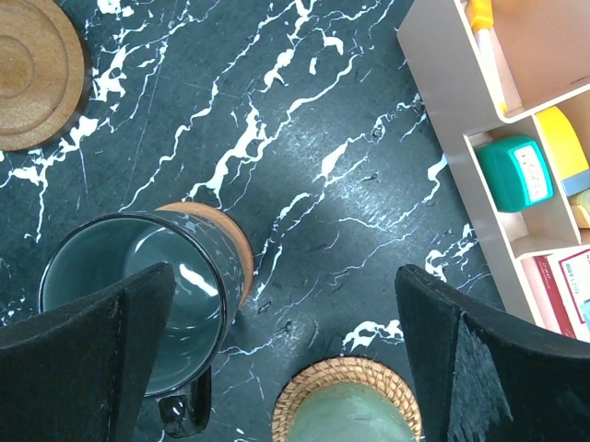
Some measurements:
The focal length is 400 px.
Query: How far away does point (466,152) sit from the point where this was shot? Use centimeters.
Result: Approx. 23.6 cm
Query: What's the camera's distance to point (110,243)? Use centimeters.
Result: Approx. 22.4 cm
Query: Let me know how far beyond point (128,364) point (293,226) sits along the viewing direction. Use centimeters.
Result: Approx. 16.8 cm
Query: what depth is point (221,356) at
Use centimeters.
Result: Approx. 28.8 cm
